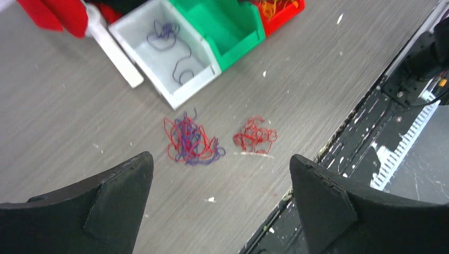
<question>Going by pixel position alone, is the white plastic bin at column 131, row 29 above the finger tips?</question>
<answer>yes</answer>
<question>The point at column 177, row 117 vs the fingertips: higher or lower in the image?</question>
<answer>higher</answer>
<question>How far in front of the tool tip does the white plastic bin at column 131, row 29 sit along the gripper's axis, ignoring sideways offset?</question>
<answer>0.340 metres</answer>
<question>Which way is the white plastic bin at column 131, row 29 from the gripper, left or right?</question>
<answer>left</answer>
